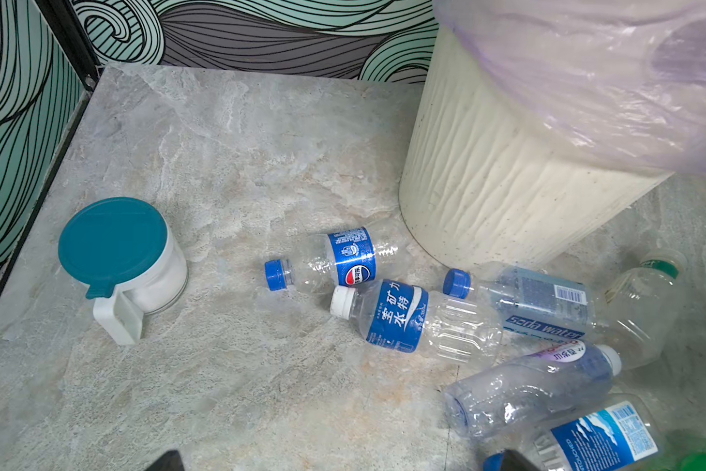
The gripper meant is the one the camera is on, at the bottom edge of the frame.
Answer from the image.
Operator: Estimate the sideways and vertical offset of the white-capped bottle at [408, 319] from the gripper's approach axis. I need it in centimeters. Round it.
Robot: The gripper should go 6 cm right and 8 cm down.
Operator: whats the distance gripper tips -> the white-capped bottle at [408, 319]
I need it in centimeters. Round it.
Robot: My estimate: 22 cm.
